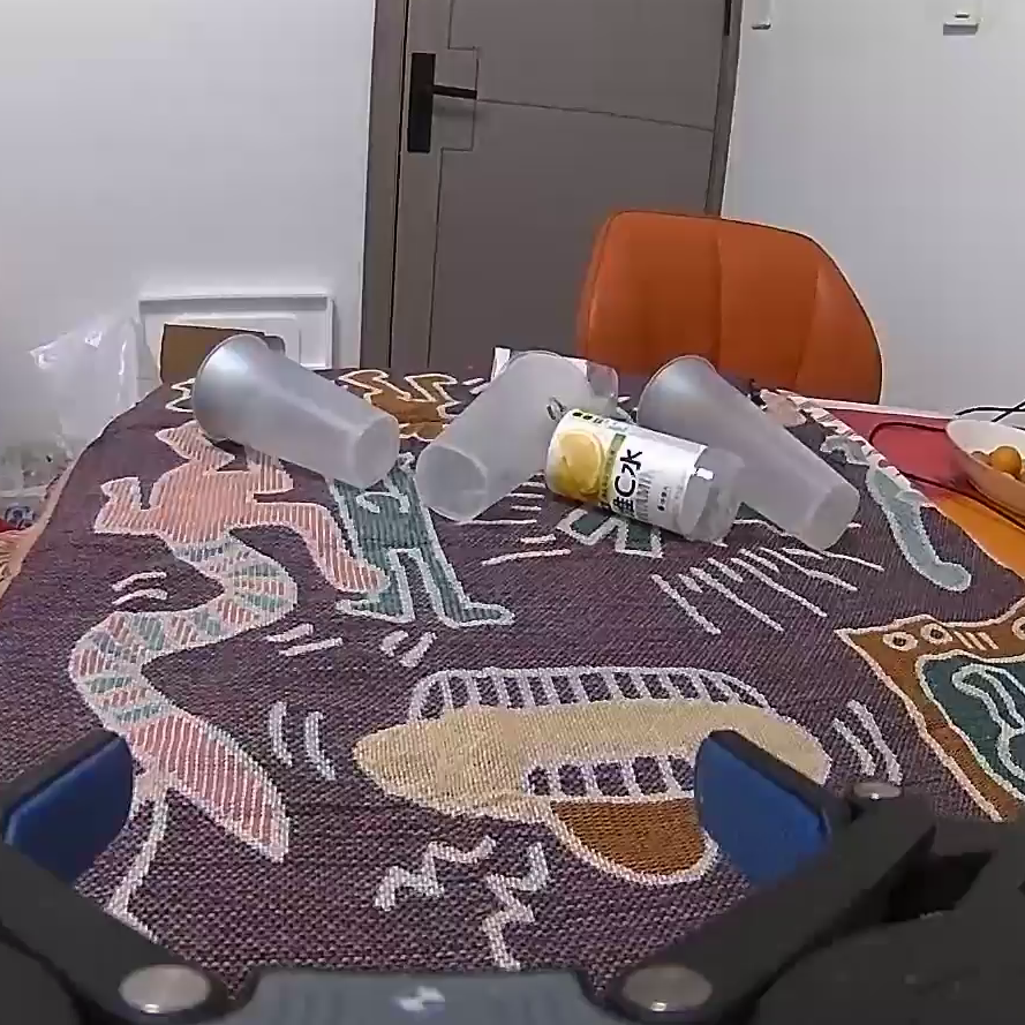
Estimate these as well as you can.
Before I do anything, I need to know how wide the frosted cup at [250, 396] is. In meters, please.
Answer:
Around 0.07 metres across.
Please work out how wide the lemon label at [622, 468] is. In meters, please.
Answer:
It measures about 0.06 metres.
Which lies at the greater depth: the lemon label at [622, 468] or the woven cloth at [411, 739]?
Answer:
Looks like the lemon label.
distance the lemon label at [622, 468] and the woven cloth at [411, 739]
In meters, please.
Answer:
Estimated: 0.26 metres.
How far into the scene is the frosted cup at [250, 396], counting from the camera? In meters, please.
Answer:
Its depth is about 0.62 metres.
